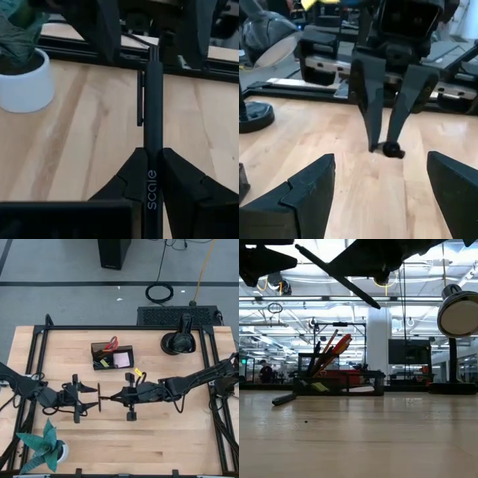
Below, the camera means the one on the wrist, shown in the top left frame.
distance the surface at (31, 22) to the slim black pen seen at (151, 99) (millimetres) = 256
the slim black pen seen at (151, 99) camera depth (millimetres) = 107
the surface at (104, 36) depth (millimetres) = 120
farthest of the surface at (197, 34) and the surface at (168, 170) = surface at (197, 34)
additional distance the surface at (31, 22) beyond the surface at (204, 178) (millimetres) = 221
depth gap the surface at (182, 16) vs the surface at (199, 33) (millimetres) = 24
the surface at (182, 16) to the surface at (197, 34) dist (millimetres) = 33
